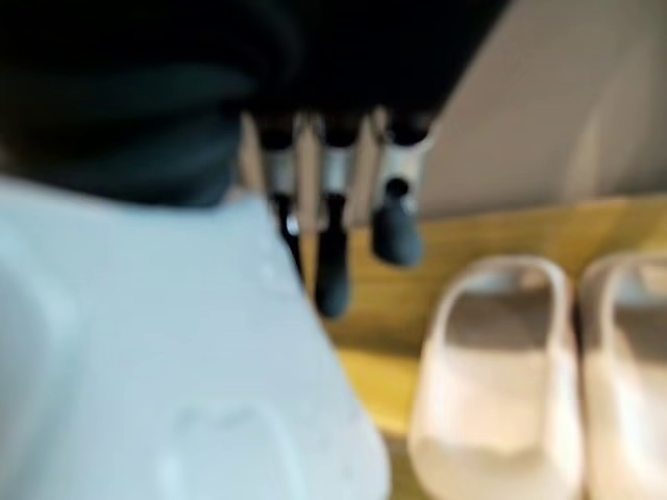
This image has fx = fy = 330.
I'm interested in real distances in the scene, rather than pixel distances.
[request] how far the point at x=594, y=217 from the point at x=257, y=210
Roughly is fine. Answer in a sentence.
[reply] As the crow flies, the point at x=594, y=217 to the point at x=257, y=210 is 345 millimetres.
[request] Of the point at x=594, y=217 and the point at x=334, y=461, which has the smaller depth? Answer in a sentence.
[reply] Between the point at x=334, y=461 and the point at x=594, y=217, the nearer to the camera turns out to be the point at x=334, y=461.
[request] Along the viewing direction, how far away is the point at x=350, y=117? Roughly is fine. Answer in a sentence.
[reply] The point at x=350, y=117 appears at a camera distance of 86 millimetres.
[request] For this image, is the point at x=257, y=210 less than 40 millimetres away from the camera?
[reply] No
